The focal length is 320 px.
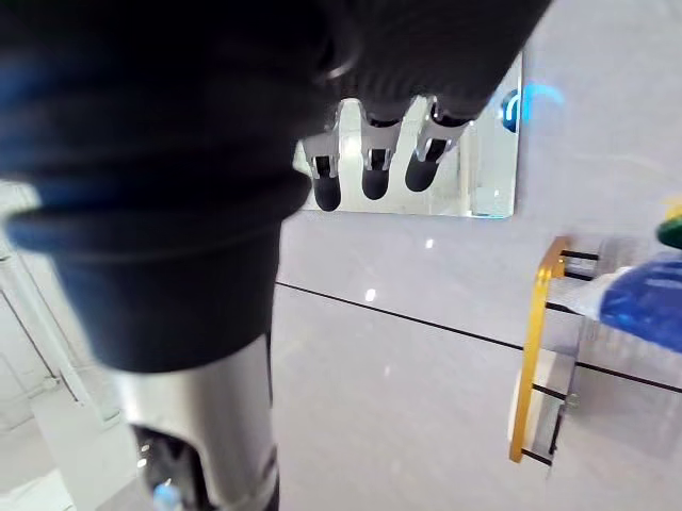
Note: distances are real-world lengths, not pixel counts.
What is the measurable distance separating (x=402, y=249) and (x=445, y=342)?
0.182 metres

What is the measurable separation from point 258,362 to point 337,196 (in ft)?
0.414

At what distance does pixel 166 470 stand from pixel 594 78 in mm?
442

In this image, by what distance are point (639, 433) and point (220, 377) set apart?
589 millimetres

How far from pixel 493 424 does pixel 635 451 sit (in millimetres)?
193

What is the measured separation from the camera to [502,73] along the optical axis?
0.246 ft

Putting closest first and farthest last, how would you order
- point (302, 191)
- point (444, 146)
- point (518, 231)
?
1. point (302, 191)
2. point (444, 146)
3. point (518, 231)

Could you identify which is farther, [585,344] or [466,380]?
[466,380]

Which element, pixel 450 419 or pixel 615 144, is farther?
pixel 450 419

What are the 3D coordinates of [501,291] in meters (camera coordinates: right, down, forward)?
(0.243, 0.035, 0.460)

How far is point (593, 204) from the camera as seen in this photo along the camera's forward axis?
0.351 meters

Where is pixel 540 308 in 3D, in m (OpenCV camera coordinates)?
(0.219, 0.043, 0.335)

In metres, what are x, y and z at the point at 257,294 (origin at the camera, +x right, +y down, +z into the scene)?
(-0.015, 0.005, 0.064)

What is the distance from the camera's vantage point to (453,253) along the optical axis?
484mm

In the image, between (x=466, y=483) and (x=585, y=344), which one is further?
(x=466, y=483)

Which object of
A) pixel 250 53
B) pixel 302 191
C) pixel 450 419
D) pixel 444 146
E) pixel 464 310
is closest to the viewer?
pixel 250 53

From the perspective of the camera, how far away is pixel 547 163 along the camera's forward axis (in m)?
0.363

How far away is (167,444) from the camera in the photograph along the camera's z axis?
0.062 m

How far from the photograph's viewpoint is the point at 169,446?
0.062 m

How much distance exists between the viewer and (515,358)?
1.605 ft

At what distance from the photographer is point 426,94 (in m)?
0.075

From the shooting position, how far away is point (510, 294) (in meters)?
0.452

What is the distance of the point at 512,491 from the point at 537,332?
1.500 feet
